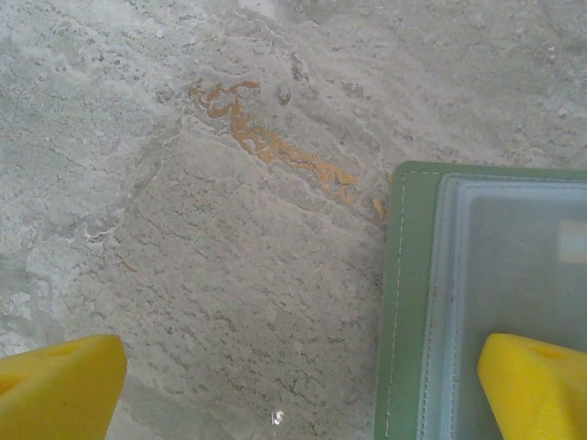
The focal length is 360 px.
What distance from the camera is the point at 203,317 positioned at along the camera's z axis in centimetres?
12.3

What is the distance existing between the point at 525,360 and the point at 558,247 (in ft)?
0.117

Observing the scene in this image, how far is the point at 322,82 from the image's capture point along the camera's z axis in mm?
121

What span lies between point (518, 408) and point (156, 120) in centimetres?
14.2

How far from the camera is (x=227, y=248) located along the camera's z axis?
123 millimetres

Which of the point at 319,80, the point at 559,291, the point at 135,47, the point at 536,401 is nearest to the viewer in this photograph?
the point at 536,401

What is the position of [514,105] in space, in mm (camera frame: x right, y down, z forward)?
(64, -34, 106)

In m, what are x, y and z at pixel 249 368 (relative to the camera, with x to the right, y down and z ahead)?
(-0.016, 0.048, 0.117)

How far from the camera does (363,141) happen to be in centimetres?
11.6

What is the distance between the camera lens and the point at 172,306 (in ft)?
0.413

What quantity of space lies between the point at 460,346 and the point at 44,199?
6.35 inches

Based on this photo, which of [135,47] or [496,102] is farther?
[135,47]

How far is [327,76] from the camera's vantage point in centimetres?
12.1

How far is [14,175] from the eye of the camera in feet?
0.492

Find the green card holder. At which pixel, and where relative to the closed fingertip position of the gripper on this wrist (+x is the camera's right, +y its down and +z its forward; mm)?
(404, 302), offset (29, -11, 11)

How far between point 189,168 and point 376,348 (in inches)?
3.47

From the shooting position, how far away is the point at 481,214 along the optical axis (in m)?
0.099

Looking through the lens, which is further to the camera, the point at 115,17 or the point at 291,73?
the point at 115,17
